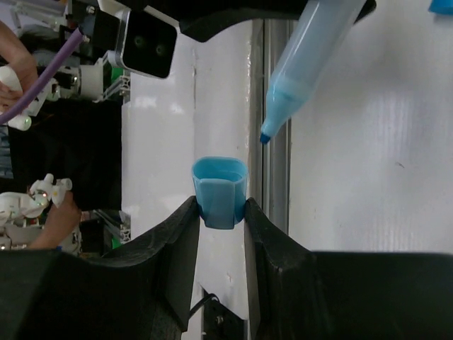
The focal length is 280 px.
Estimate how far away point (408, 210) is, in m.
0.202
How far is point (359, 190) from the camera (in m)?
0.233
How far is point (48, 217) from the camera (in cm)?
84.6
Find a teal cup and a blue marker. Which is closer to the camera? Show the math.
Teal cup: pixel (219, 177), depth ≈ 12.0 cm
Blue marker: pixel (326, 20), depth ≈ 9.4 cm
Depths: 9.4 < 12.0
Closer: blue marker
